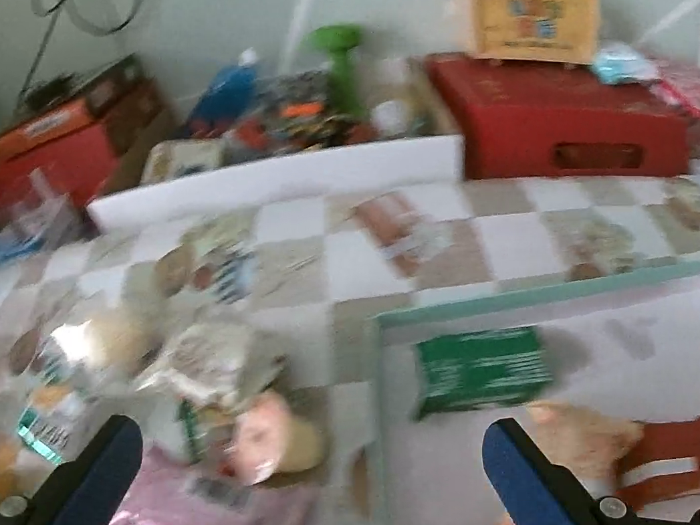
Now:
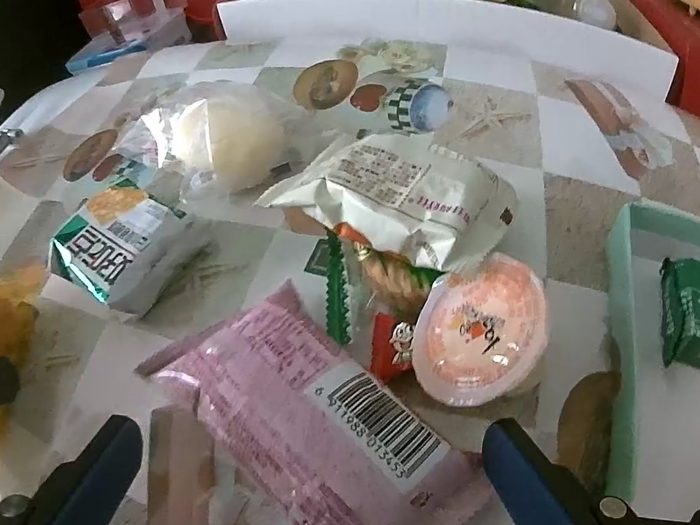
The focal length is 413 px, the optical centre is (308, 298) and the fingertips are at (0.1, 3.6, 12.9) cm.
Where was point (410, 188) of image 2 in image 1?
[210, 363]
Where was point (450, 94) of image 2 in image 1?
[259, 258]
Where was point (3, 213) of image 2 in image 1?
out of view
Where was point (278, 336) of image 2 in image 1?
[156, 473]
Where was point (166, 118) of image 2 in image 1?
[68, 334]
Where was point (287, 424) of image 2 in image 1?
[176, 514]
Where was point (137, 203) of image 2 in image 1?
[65, 395]
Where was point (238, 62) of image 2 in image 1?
[112, 260]
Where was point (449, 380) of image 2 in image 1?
[253, 469]
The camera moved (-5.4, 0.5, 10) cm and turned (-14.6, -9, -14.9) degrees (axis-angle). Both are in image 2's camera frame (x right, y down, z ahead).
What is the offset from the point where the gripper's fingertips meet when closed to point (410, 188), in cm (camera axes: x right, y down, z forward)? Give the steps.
Match in image 1: (210, 363)
Lens distortion: too large to triangulate
Estimated depth: about 13.5 cm
Right of the camera: about 3.5 cm
Down from the camera: about -3.8 cm
From the fingertips = (right, down, depth) - fingertips = (3.5, -3.8, 13.5) - (0.1, 3.6, 12.9) = (3.4, -7.4, 0.6) cm
Would the fingertips close on that exact spot? no
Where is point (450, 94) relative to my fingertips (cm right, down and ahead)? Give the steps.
Match in image 1: (259, 258)
Lens distortion: too large to triangulate
Estimated depth: about 21.4 cm
Right of the camera: about 8.4 cm
Down from the camera: about -12.2 cm
From the fingertips = (right, down, depth) - fingertips = (8.4, -12.2, 21.4) - (0.1, 3.6, 12.9) = (8.3, -15.8, 8.5) cm
Would the fingertips close on that exact spot? no
